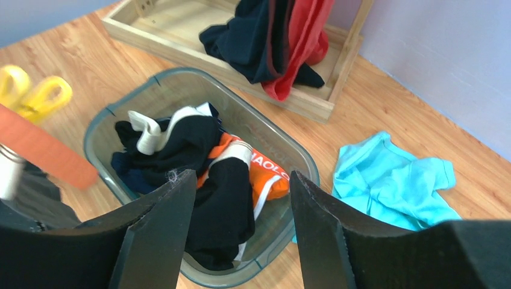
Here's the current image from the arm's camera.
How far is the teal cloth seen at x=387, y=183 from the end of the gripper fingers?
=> 36.2 cm, roughly.
